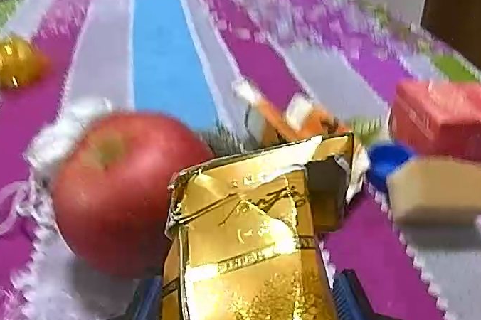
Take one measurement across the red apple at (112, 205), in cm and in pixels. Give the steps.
True size ≈ 6.7 cm
Edge pixels: (85, 261), (158, 113)
Size in the image = sqrt((158 - 85)^2 + (261 - 113)^2) = 165 px
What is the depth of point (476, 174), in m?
0.21
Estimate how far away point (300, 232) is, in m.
0.10
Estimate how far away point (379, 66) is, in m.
0.39
